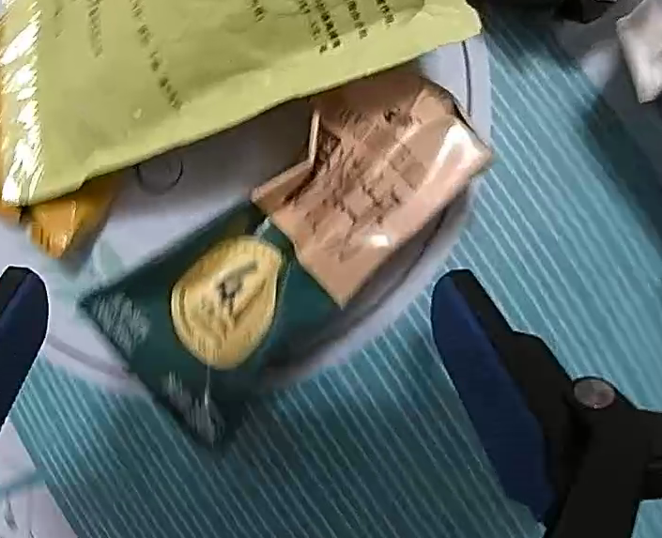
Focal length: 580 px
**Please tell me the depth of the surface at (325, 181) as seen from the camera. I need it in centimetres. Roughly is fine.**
16 centimetres

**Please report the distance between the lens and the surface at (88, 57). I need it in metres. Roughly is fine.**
0.16 metres

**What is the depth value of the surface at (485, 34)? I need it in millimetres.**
181 millimetres

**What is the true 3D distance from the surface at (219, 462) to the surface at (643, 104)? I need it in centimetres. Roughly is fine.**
19 centimetres

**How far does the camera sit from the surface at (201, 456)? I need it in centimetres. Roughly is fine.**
19 centimetres

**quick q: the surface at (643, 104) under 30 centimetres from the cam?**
yes

